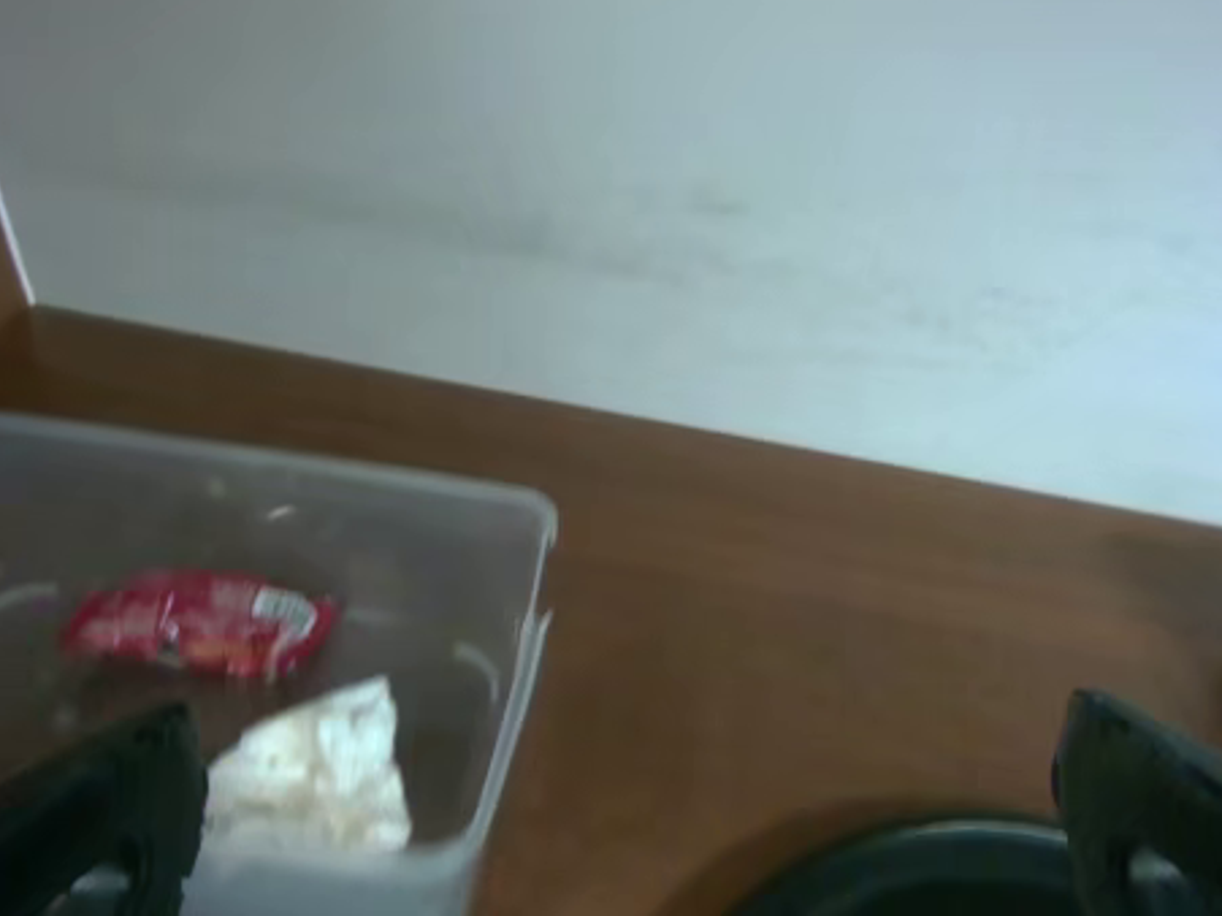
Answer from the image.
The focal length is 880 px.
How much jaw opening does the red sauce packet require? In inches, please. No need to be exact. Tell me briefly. roughly 2 in
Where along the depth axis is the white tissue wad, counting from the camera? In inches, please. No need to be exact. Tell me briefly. Estimated at 14 in.
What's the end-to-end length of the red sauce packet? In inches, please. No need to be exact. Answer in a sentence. It's about 5 in long.
